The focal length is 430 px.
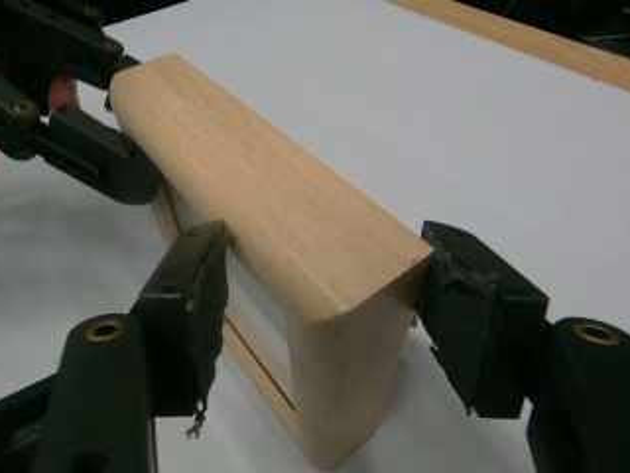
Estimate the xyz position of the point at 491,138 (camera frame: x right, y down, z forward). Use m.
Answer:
(0.123, -0.069, 0.313)

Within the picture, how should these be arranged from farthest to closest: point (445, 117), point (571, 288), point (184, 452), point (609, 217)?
point (445, 117)
point (609, 217)
point (571, 288)
point (184, 452)

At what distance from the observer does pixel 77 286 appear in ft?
0.748

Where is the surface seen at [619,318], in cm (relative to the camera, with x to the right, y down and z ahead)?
(14.5, 3.9, 21.7)

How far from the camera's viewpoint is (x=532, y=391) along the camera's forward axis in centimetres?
7.3

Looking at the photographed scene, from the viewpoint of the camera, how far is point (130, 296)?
224mm

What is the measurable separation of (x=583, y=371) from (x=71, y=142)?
14.9cm

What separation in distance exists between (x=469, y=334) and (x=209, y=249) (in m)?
0.050

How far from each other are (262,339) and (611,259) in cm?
19.0

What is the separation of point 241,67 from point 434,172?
0.689 ft

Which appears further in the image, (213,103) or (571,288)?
(571,288)

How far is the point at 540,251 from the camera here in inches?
9.63

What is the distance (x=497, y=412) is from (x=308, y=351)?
0.038 meters

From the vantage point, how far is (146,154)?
0.141 meters

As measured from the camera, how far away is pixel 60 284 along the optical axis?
22.9 centimetres

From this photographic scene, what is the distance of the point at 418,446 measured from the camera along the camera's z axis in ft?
0.582

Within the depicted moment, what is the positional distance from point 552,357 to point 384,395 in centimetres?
9.4

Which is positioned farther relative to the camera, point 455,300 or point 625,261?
point 625,261

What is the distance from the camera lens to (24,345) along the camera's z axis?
0.669ft

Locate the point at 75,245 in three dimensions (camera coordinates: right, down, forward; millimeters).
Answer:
(-145, 5, 247)

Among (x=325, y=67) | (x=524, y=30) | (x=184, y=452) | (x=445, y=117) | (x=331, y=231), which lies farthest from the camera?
(x=524, y=30)

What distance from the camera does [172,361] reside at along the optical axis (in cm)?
6.8

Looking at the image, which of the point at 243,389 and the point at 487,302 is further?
the point at 243,389
